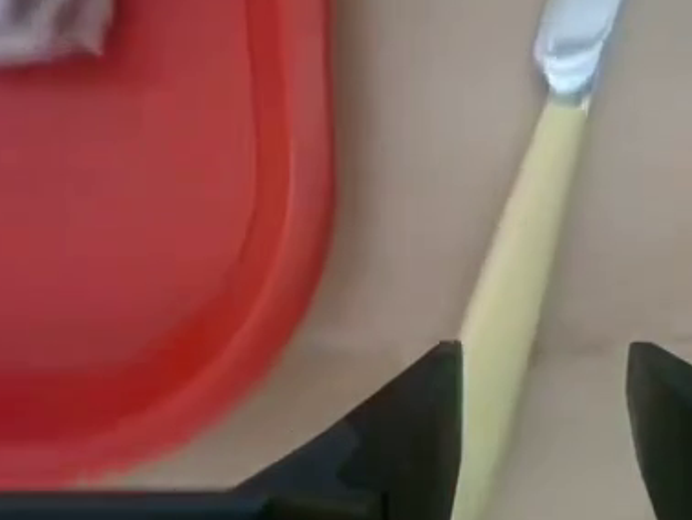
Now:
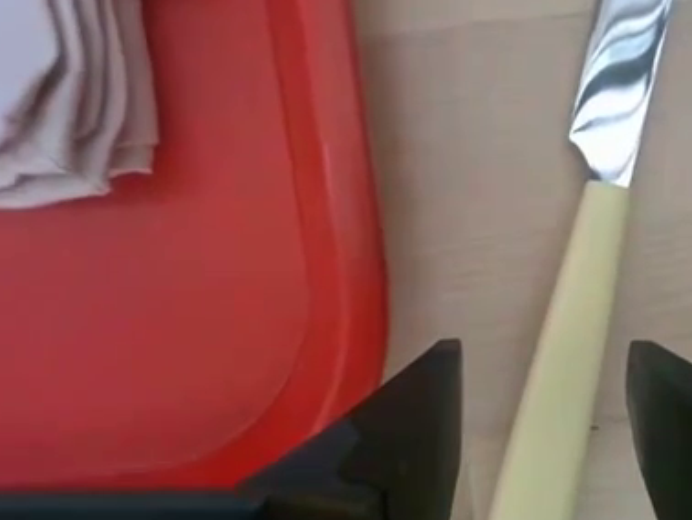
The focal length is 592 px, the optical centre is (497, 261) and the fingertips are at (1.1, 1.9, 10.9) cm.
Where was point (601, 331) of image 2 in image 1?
[548, 259]
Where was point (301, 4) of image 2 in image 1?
out of view
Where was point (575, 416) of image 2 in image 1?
[519, 347]
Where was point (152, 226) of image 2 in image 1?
[97, 108]
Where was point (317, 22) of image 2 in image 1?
out of view
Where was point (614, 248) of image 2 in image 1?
[567, 171]
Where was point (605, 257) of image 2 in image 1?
[557, 179]
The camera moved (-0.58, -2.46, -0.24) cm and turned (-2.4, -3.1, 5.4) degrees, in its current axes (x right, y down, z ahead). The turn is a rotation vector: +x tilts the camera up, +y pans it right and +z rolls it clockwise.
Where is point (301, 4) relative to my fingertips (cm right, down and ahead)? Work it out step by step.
In image 1: out of view, so can't triangulate
Depth: about 11.3 cm
Right of the camera = (x - centre x) * depth / focal length = (301 - 497) * 11.3 / 592 = -3.7 cm
Down from the camera = (y - centre y) * depth / focal length = (4 - 261) * 11.3 / 592 = -4.9 cm
Offset = (right, down, depth) - fingertips = (-3.7, -4.9, 11.3) - (1.1, 1.9, 10.9) = (-4.8, -6.8, 0.4) cm
Between the fingers? no
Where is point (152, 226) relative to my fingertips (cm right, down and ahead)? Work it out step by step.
In image 1: (97, 108)
Lens distortion: small
With the camera's turn undone = (97, 108) rotated by (2.4, 3.1, -5.4) degrees = (125, 123)
Shift in y = 123 - 226 = -103 px
Pixels from centre = 123 - 261 = -138 px
Depth = (focal length * move down - pixels from centre * move ahead) / shift = (592 * (-2.46) - (-138) * (-0.24)) / (-103) = (-1456.32 - 33.12) / (-103) = -1489.44 / (-103) = 14.5 cm
Right of the camera = (x - centre x) * depth / focal length = (152 - 497) * 14.5 / 592 = -8.5 cm
Down from the camera = (y - centre y) * depth / focal length = (226 - 261) * 14.5 / 592 = -0.9 cm
Offset = (right, down, depth) - fingertips = (-8.5, -0.9, 14.5) - (1.1, 1.9, 10.9) = (-9.6, -2.8, 3.6) cm
Between the fingers? no
